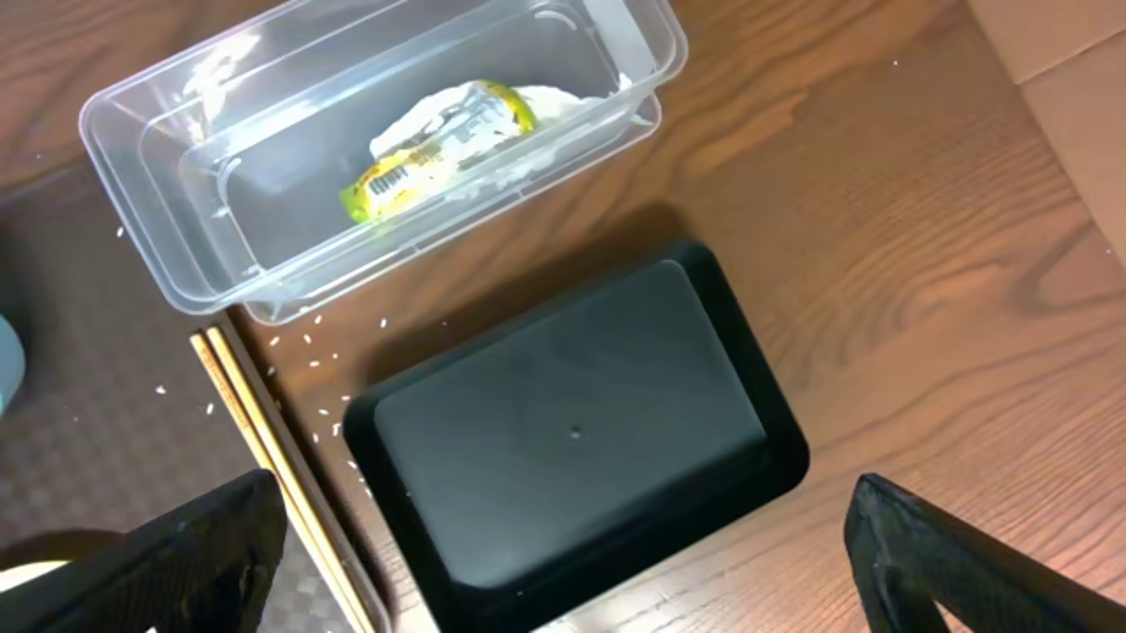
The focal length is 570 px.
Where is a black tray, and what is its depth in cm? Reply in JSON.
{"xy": [563, 431], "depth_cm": 40.5}
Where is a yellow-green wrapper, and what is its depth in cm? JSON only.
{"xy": [431, 150], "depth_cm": 37.3}
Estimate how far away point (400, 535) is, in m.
0.374
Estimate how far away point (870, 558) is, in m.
0.089
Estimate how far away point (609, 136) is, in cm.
41.1
